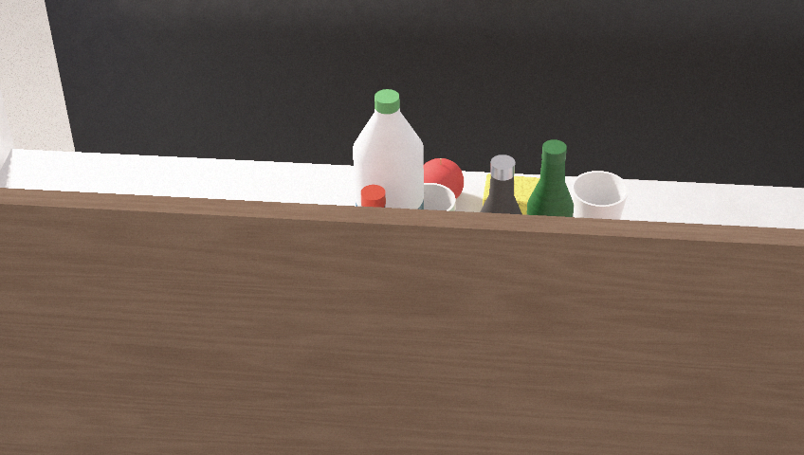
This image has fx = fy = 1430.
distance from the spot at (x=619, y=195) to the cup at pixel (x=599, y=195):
0.1 ft
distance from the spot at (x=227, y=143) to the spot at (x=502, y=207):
2.8 ft
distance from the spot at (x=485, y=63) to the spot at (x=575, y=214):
1.5 ft
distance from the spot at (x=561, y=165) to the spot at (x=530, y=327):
2.1 ft
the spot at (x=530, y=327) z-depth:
3.8 ft
